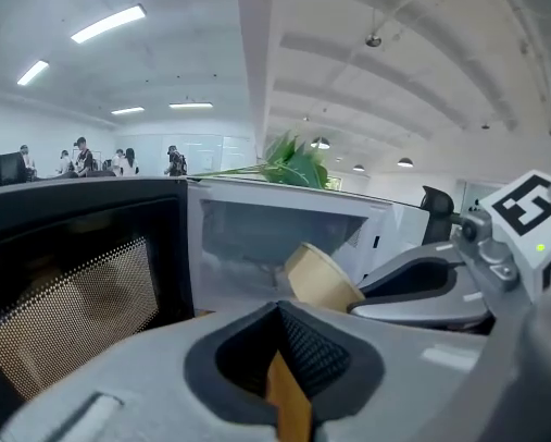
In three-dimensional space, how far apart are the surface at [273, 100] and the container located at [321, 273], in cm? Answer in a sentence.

Measured point to point, the surface at [273, 100] and the container located at [321, 273] are 521.5 centimetres apart.

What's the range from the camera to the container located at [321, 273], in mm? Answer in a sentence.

The container located at [321, 273] sits 137 millimetres from the camera.

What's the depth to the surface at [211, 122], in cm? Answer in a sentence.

The camera is separated from the surface at [211, 122] by 431.9 centimetres.

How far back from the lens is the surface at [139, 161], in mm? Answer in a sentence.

From the viewpoint of this photo, the surface at [139, 161] is 4099 millimetres away.

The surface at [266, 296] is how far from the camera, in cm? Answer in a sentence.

The surface at [266, 296] appears at a camera distance of 29.6 centimetres.

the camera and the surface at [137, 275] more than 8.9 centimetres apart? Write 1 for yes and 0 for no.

1

